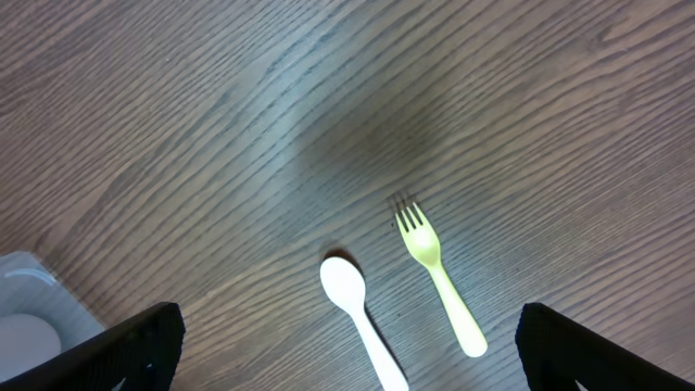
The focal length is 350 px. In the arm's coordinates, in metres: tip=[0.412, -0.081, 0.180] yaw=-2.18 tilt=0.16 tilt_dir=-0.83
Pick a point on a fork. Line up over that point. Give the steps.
Fork: at (418, 234)
Spot straight below the gripper: (337, 174)
Gap right in the picture ~ 0.064 m
Gap up in the picture ~ -0.047 m
Picture right, in the arm's axes = (cos(yaw), sin(yaw)) = (cos(-2.18), sin(-2.18)) = (-0.572, -0.820)
Picture up, in the arm's axes = (-sin(yaw), cos(yaw)) = (0.820, -0.572)
Move = gap right * picture right + gap up * picture up = 0.064 * (-0.572, -0.820) + (-0.047) * (0.820, -0.572) = (-0.075, -0.026) m
Target = tip + move = (0.412, -0.081) + (-0.075, -0.026) = (0.337, -0.107) m
Length of the move = sqrt((-0.075)**2 + (-0.026)**2) = 0.079 m
Lined up already (within 0.02 m)? 0.079 >= 0.02, so no
